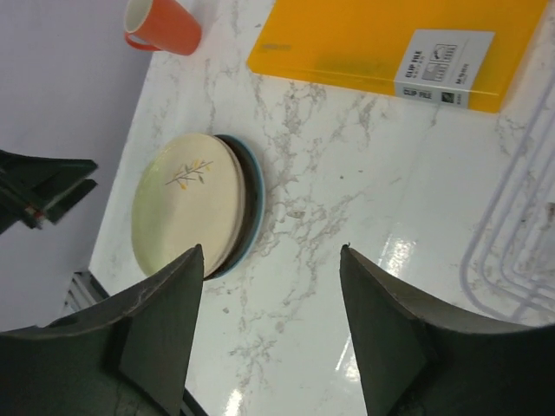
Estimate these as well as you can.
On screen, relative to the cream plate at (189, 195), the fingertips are lower.
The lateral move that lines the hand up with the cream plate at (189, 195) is 116mm to the left.
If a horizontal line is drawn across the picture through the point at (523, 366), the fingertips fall above it.
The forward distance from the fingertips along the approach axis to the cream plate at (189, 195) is 240mm.
